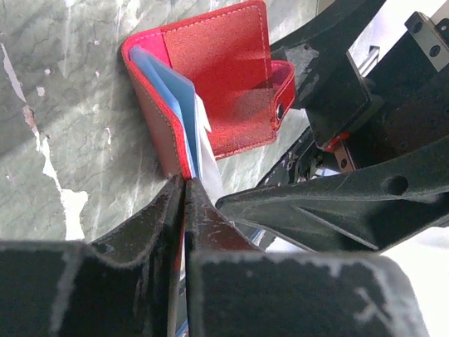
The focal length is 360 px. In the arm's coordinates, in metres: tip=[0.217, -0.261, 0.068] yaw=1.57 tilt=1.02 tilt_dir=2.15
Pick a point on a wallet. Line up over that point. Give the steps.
Wallet: pixel (212, 46)
Where the gripper would land: (87, 143)
Gap right in the image ≈ 0.065 m
Gap up in the image ≈ 0.045 m
Image right, in the arm's axes = (cos(yaw), sin(yaw)) = (cos(1.57), sin(1.57)) = (0.001, 1.000)
Image up, in the arm's axes = (-sin(yaw), cos(yaw)) = (-1.000, 0.001)
Move = gap right * image right + gap up * image up = 0.065 * (0.001, 1.000) + 0.045 * (-1.000, 0.001) = (-0.045, 0.065) m
New position = tip + move = (0.217, -0.261) + (-0.045, 0.065) = (0.172, -0.196) m
Length of the move = sqrt((-0.045)^2 + 0.065^2) = 0.079 m
Lined up already (within 0.02 m)? 0.079 >= 0.02, so no
